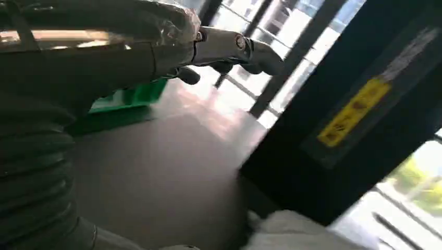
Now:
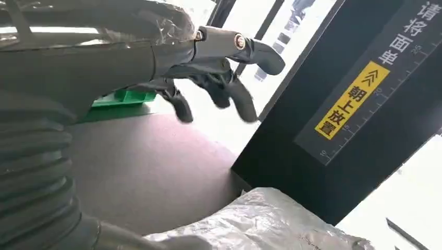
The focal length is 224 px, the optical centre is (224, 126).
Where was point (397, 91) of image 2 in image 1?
[395, 106]
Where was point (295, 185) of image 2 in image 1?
[299, 187]
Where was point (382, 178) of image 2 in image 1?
[378, 183]
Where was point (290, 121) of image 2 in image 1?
[296, 129]
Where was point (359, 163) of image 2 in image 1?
[358, 168]
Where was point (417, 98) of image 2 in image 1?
[413, 113]
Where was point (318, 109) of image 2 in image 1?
[323, 118]
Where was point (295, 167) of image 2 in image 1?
[299, 170]
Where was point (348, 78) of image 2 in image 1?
[352, 92]
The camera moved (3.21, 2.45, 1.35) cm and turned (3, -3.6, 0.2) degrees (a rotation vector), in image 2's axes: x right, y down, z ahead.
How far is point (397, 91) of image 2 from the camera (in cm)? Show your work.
Same point in image 1: (395, 106)
Lens distortion: small
Without the rotation = (395, 106) rotated by (-3, 3.6, -0.2) degrees = (418, 116)
Disparity in y = 116 − 91 = 25 px
Pixels from centre = 116 − 126 = -10 px
Depth = (focal length × move down − pixels from centre × move ahead) / disparity = (224 × 2.45 − (-10) × 1.35) / 25 = (548.8 − (-13.5)) / 25 = 562.3 / 25 = 22.5 cm
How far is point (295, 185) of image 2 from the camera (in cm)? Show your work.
Same point in image 1: (299, 187)
Lens distortion: small
Without the rotation = (299, 187) rotated by (-3, 3.6, -0.2) degrees = (317, 201)
Disparity in x = 317 − 295 = 22 px
Pixels from centre = 317 − 224 = 93 px
Depth = (focal length × move right − pixels from centre × move ahead) / disparity = (224 × 3.21 − 93 × 1.35) / 22 = (719.04 − 125.55) / 22 = 593.49 / 22 = 27.0 cm
